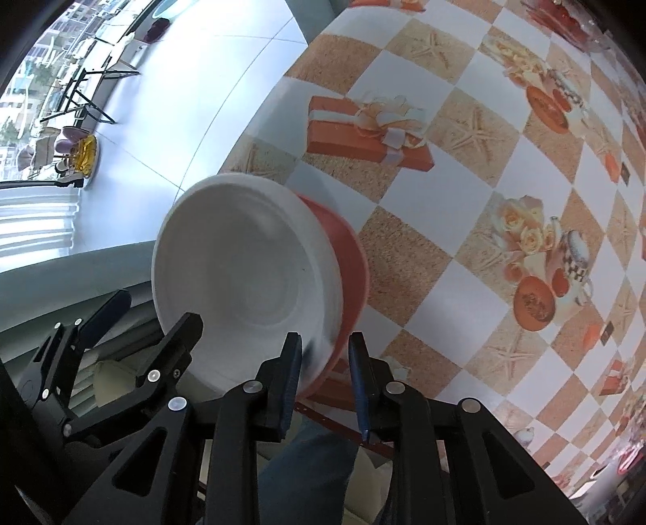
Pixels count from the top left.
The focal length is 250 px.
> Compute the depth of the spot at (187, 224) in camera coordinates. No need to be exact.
14 centimetres
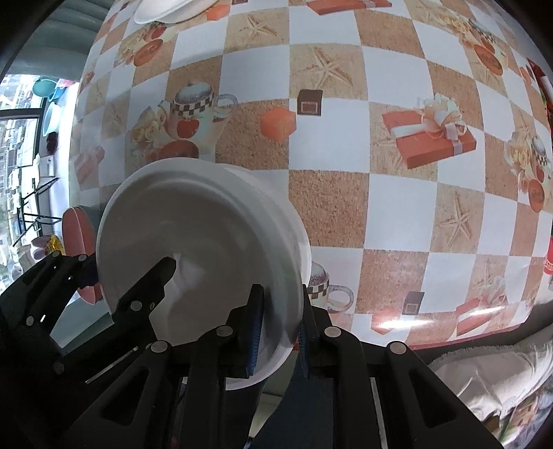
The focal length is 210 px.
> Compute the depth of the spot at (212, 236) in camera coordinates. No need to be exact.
12 centimetres
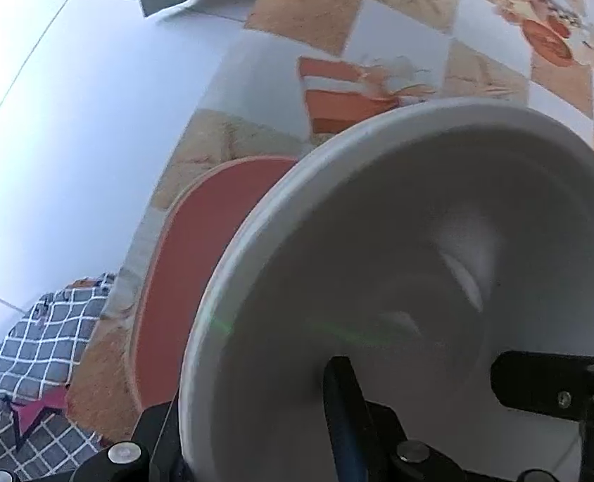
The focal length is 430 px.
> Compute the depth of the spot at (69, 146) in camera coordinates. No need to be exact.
77 centimetres
